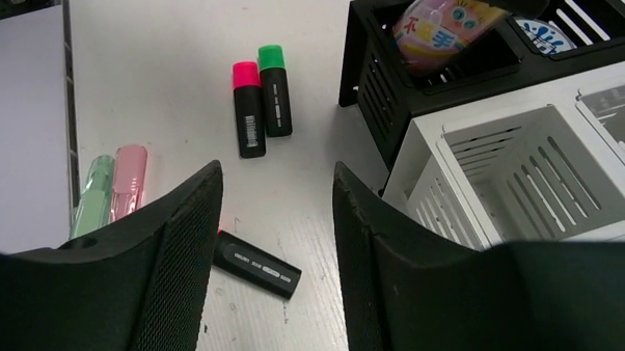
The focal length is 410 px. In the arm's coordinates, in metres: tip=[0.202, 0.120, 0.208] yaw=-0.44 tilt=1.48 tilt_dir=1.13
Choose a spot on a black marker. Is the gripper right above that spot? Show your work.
Black marker: at (259, 264)
Where the gripper would land: (287, 286)
Offset right in the picture ~ -0.022 m
Offset up in the picture ~ 0.016 m
Picture right, in the arm's axes = (cos(yaw), sin(yaw)) = (cos(-0.44), sin(-0.44)) = (0.905, -0.426)
Picture up, in the arm's axes = (-sin(yaw), cos(yaw)) = (0.426, 0.905)
Move = offset right * picture right + offset up * picture up = -0.022 * (0.905, -0.426) + 0.016 * (0.426, 0.905) = (-0.013, 0.024) m
New position = tip + move = (0.202, 0.120) + (-0.013, 0.024) = (0.189, 0.144) m
Length of the move = sqrt((-0.013)**2 + 0.024**2) = 0.027 m
Lined up (within 0.02 m)? 0.027 >= 0.02, so no
